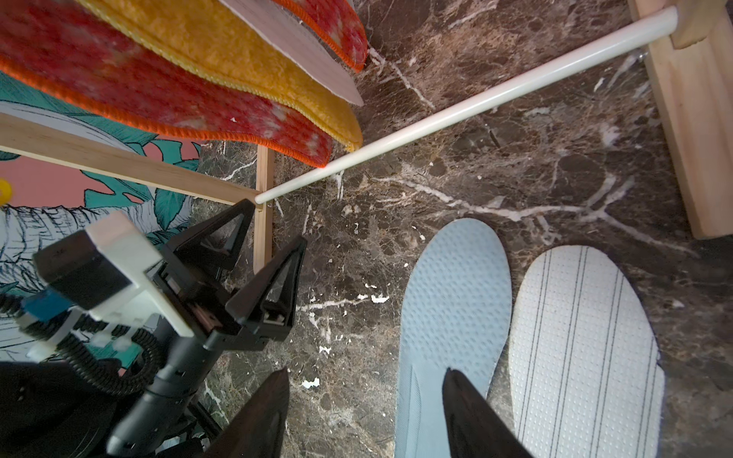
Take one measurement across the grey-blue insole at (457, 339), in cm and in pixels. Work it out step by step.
Actual span ≈ 8.1 cm
Edge pixels: (400, 335), (505, 343)
Apparent span = sqrt((505 - 400)^2 + (343 - 335)^2) = 105 px
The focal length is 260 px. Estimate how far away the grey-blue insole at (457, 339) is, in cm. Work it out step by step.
Depth = focal length * actual span / apparent span = 260 * 8.1 / 105 = 20.1 cm
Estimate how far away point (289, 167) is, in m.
0.38
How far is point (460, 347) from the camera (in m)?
0.20
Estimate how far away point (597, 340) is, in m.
0.16
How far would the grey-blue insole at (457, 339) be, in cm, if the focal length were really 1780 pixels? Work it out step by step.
Depth = focal length * actual span / apparent span = 1780 * 8.1 / 105 = 137.3 cm
